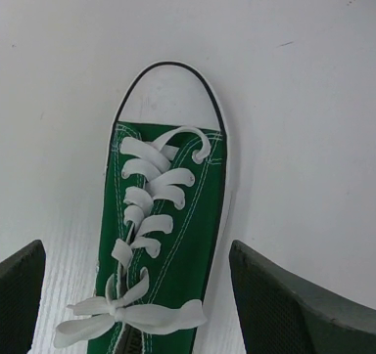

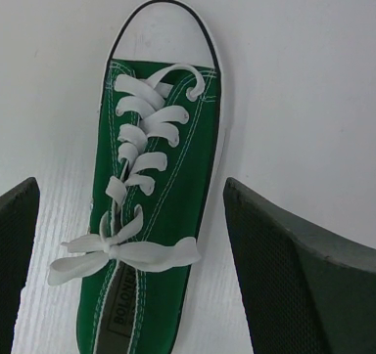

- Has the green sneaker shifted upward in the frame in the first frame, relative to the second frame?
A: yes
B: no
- B
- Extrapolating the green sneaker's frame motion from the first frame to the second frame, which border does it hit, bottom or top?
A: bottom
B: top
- B
